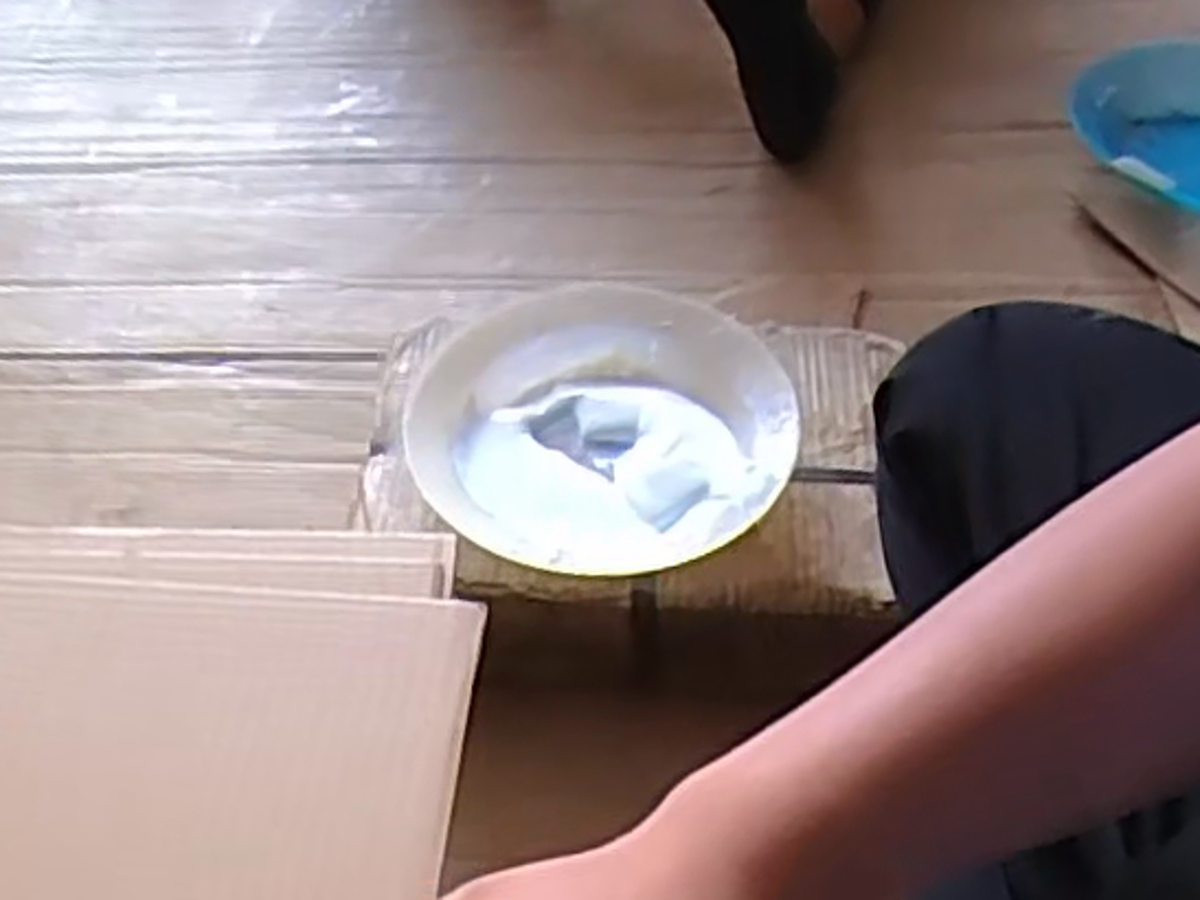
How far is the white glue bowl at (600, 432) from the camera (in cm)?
78.3
